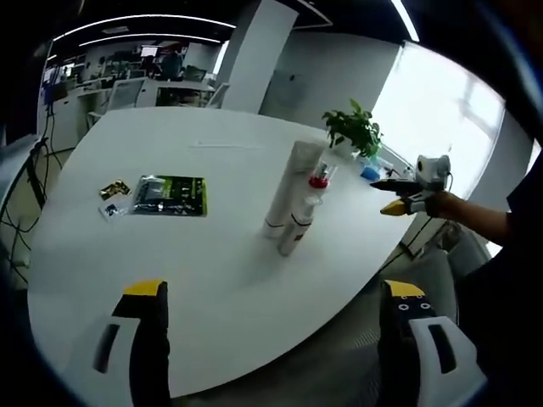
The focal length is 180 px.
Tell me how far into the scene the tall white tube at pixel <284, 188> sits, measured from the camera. 10.7 in
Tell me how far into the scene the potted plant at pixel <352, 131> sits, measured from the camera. 36.2 in
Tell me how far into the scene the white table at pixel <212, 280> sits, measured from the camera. 9.1 in
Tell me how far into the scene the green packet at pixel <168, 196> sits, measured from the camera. 12.6 in
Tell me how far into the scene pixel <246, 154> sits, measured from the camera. 22.9 in
